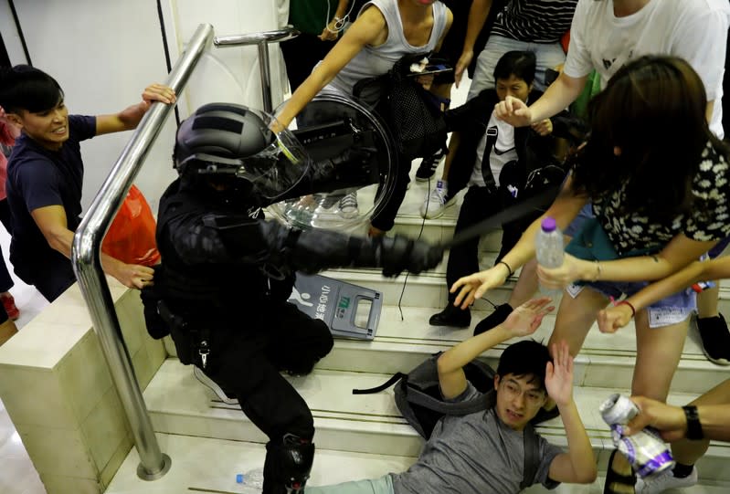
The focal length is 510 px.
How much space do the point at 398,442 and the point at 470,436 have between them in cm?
34

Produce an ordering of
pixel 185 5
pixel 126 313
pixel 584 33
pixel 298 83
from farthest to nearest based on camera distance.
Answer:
1. pixel 298 83
2. pixel 185 5
3. pixel 126 313
4. pixel 584 33

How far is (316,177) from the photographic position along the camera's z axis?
184cm

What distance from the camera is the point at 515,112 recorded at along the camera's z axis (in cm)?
148

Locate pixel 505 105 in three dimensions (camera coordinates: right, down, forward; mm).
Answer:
(405, -408, 1480)

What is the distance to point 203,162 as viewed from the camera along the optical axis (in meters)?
1.24

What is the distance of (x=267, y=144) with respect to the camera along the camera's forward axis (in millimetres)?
1328

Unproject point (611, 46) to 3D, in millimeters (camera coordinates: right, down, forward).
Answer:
(679, -553, 1415)

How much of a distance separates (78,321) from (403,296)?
1.25 meters

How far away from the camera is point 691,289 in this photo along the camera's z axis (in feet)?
4.48

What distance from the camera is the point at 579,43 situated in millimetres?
1517

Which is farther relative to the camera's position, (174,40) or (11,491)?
(174,40)

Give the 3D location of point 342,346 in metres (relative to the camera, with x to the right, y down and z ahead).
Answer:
(-0.09, 0.40, 2.06)

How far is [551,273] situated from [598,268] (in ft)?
0.54

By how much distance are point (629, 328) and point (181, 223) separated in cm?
181

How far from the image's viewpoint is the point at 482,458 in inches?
63.6

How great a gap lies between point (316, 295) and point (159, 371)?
715mm

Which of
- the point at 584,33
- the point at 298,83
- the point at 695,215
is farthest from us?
the point at 298,83

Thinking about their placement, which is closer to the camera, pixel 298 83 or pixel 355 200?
pixel 355 200

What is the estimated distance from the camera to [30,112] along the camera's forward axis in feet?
5.52

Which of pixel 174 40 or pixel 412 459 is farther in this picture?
pixel 174 40

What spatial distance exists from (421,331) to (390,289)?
24cm

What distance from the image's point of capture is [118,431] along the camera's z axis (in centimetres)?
186
